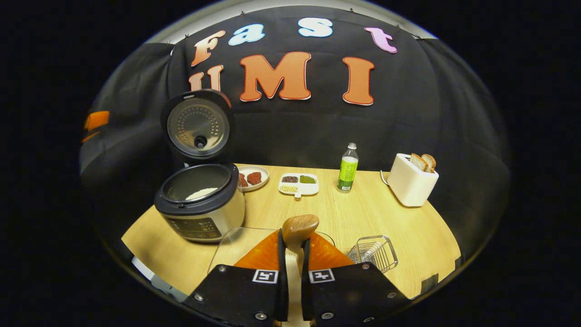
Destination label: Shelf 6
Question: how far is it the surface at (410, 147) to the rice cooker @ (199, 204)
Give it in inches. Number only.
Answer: 41.5

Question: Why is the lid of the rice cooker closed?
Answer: The lid of the rice cooker is not closed; it is standing open.

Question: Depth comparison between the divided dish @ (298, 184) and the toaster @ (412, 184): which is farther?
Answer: divided dish

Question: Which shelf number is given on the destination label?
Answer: Shelf 6.

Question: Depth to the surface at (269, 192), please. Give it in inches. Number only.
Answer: 22.0

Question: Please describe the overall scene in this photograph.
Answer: The photograph is a wide-angle view of a light wooden table set with kitchen appliances, dishes of food and a bottle, in front of a black curtain. Large colourful letters are displayed on the curtain, and the gripper at the bottom of the view is holding a wooden object.

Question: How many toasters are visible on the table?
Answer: There is one toaster on the table.

